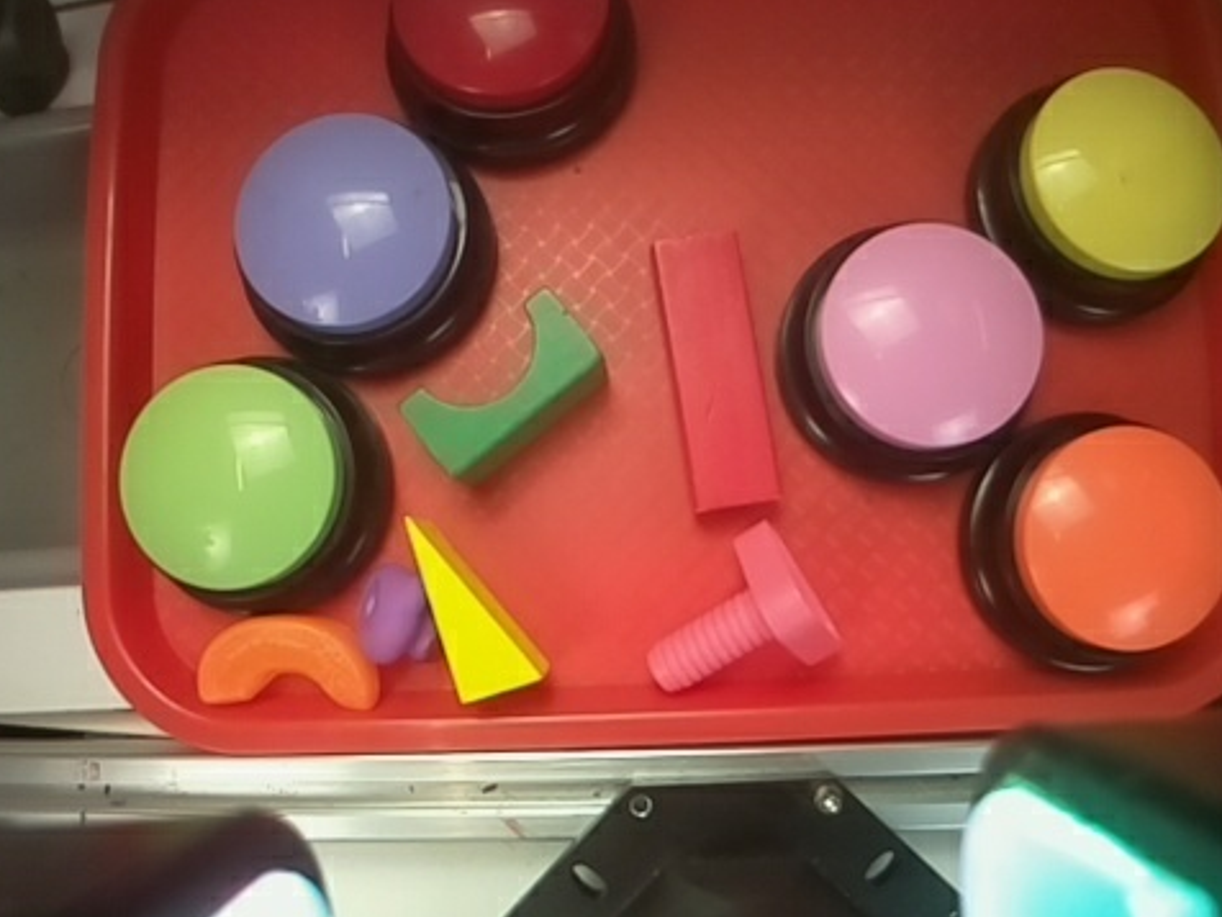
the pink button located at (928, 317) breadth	70 millimetres.
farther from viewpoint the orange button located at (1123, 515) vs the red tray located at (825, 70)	The red tray.
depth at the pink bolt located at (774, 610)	247 millimetres.
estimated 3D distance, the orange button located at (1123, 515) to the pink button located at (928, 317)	85 millimetres.
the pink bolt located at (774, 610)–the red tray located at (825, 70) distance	199 millimetres.
